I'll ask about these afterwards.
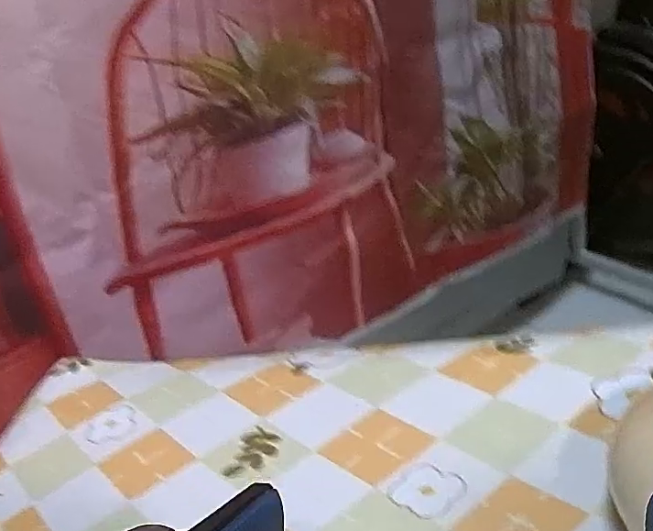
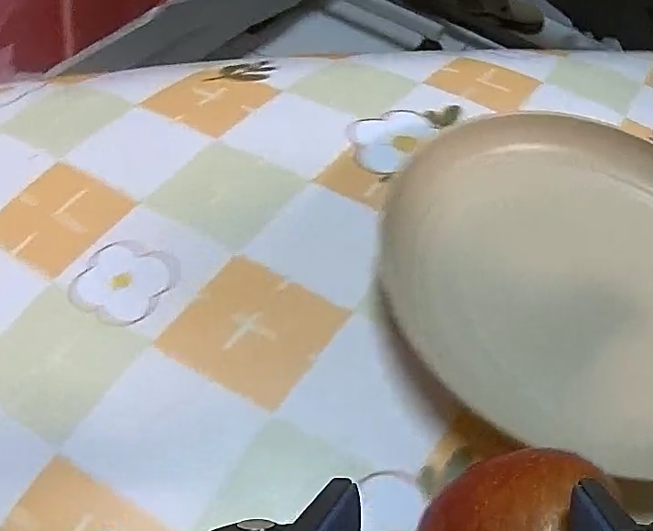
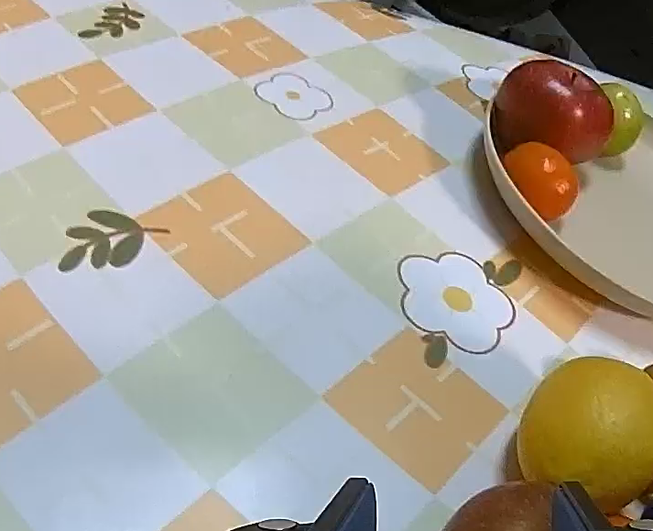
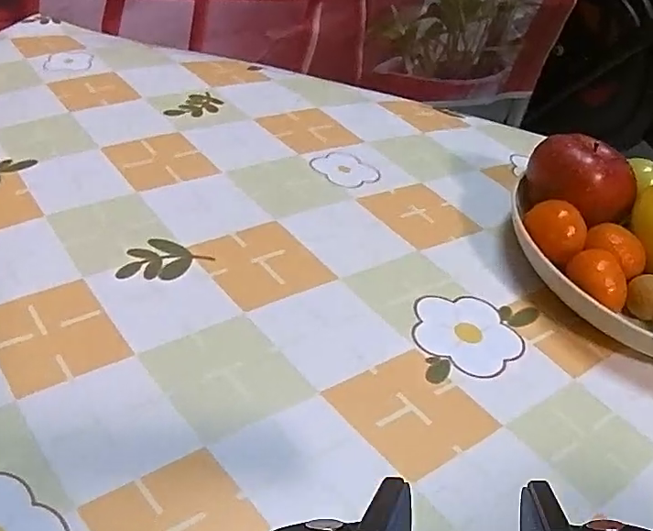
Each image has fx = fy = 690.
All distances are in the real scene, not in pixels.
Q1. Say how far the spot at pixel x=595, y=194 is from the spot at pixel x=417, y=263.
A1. 11.1 centimeters

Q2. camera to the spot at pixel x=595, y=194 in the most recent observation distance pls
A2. 36.8 centimeters

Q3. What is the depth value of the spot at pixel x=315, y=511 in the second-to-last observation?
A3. 21.9 centimeters

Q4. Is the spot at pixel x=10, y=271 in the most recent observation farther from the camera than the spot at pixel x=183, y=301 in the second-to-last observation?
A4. yes

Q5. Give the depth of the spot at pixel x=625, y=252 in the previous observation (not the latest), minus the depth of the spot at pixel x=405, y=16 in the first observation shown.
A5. -59.7 centimeters

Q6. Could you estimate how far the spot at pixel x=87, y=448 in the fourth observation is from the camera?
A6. 23.7 centimeters

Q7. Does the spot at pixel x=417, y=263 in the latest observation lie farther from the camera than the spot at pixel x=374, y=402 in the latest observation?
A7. yes

